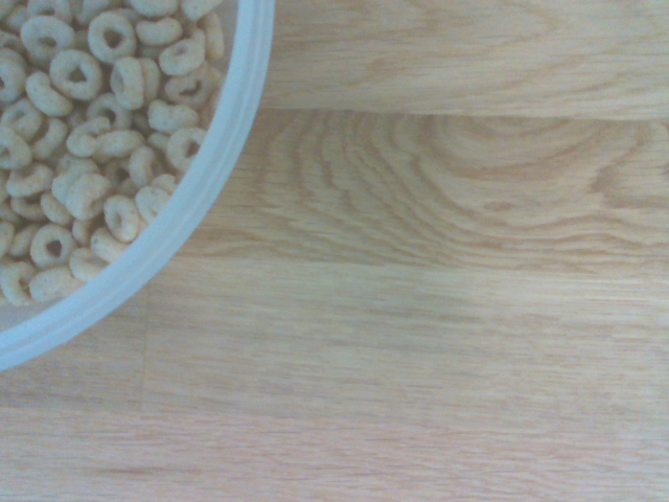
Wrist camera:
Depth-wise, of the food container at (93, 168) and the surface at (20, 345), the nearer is the surface at (20, 345).
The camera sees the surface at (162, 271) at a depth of 8 inches.
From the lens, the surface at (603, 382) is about 8 inches away.
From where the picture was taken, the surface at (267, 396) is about 8 inches away.
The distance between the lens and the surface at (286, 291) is 8 inches.
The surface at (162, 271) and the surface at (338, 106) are 3 inches apart.
